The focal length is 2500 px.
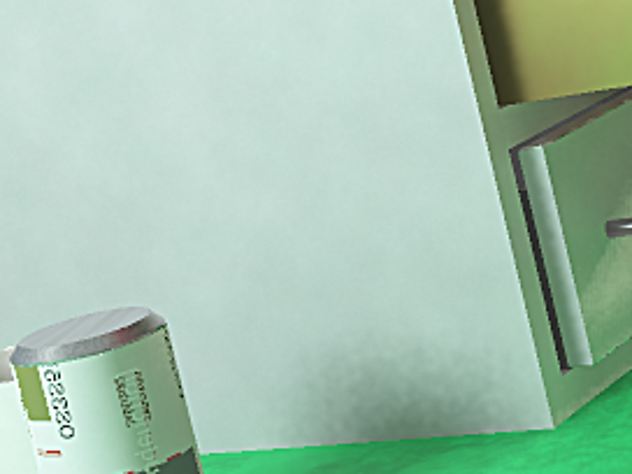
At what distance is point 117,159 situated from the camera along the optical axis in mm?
1165

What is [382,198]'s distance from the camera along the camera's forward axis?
109.7 cm

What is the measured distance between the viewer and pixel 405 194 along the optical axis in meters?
1.09

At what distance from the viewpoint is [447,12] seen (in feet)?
3.47

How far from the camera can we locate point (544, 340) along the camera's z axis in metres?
1.09
